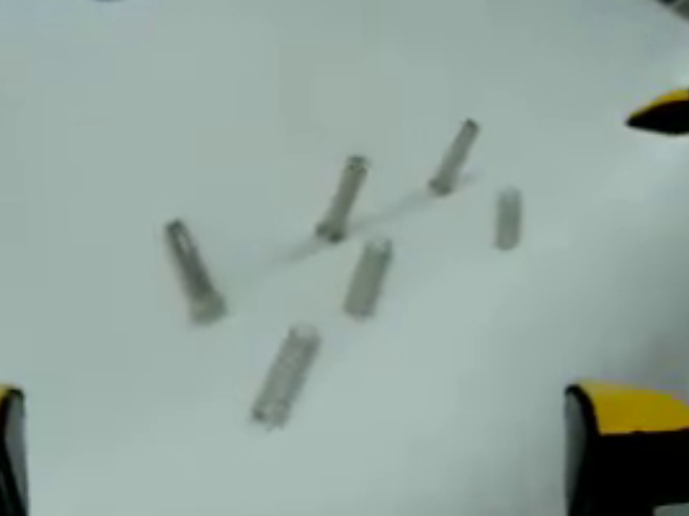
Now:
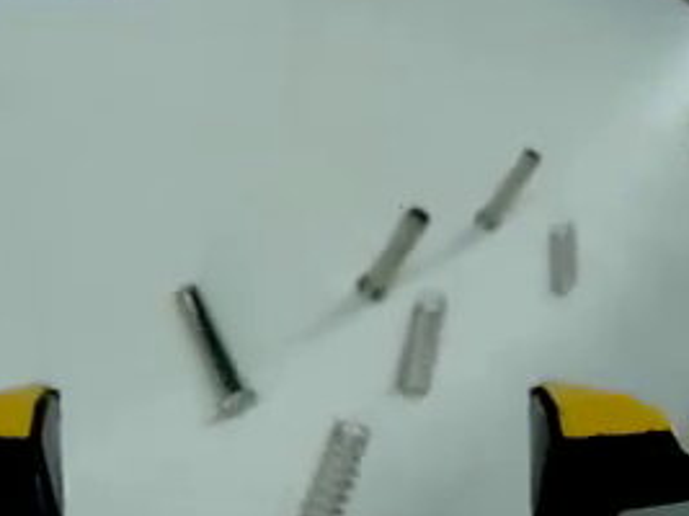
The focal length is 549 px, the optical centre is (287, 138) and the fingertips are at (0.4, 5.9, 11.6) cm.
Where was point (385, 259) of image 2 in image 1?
[340, 209]
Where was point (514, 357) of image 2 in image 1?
[460, 295]
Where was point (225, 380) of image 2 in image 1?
[201, 293]
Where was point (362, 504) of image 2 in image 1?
[312, 398]
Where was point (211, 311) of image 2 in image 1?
[193, 241]
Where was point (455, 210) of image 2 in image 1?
[407, 175]
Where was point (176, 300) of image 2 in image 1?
[164, 232]
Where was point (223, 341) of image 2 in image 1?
[202, 265]
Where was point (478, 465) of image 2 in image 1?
[419, 377]
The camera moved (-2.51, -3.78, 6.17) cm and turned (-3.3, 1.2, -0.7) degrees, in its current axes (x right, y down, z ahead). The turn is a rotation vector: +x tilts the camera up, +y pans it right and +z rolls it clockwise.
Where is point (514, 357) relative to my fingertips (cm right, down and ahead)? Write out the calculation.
Same point in image 1: (460, 295)
Lens distortion: too large to triangulate
Depth by eye ~ 25.5 cm
Right of the camera ~ 12.0 cm
Down from the camera ~ 11.5 cm
From the fingertips = (right, down, depth) - fingertips = (12.0, 11.5, 25.5) - (0.4, 5.9, 11.6) = (11.6, 5.6, 13.9) cm
Would the fingertips close on that exact spot? no
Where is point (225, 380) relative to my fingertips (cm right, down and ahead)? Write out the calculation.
Same point in image 1: (201, 293)
Lens distortion: too large to triangulate
Depth by eye ~ 20.5 cm
Right of the camera ~ -2.5 cm
Down from the camera ~ 9.7 cm
From the fingertips = (right, down, depth) - fingertips = (-2.5, 9.7, 20.5) - (0.4, 5.9, 11.6) = (-2.9, 3.8, 8.9) cm
Would the fingertips close on that exact spot? no
